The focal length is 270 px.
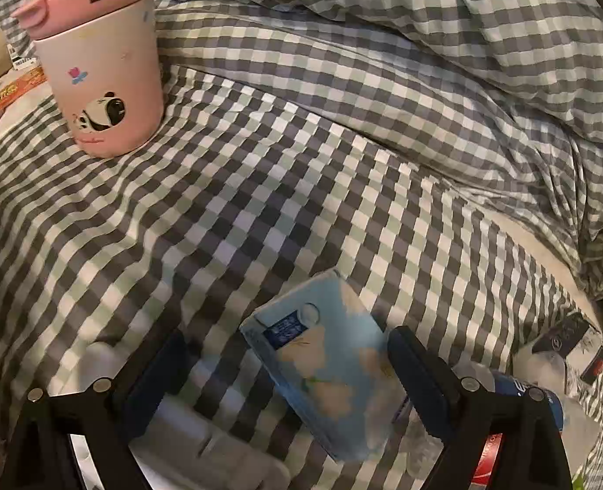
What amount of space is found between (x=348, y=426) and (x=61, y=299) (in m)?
0.146

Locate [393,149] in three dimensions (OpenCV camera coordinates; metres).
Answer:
(0.070, -0.072, 0.187)

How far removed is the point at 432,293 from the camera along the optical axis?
0.141 m

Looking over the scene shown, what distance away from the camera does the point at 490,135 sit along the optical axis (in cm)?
15.9

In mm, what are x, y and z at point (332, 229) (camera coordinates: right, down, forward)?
(17, -8, 146)

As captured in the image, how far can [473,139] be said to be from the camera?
0.538 feet

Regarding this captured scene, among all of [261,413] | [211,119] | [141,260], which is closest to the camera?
[261,413]

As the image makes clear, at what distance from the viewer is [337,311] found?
4.36 inches

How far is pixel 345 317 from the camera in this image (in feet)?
0.363

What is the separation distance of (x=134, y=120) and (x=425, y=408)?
22.1 centimetres

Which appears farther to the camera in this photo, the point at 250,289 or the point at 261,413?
the point at 250,289

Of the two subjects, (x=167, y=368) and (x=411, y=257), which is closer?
(x=167, y=368)

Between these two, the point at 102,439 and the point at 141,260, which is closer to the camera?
the point at 102,439

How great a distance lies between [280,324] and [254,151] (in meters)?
0.113

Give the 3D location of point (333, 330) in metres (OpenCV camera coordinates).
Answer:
(0.013, 0.035, 0.108)

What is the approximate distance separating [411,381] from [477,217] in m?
0.148

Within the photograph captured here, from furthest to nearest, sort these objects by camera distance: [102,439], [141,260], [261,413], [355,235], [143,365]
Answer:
[355,235] → [141,260] → [261,413] → [143,365] → [102,439]

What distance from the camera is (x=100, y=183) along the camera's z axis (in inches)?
5.57

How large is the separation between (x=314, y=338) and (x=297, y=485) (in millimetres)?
71

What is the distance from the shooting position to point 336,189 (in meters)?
0.160

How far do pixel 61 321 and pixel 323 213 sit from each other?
151mm

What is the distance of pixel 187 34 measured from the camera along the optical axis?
0.151m

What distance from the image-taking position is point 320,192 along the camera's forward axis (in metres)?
0.157
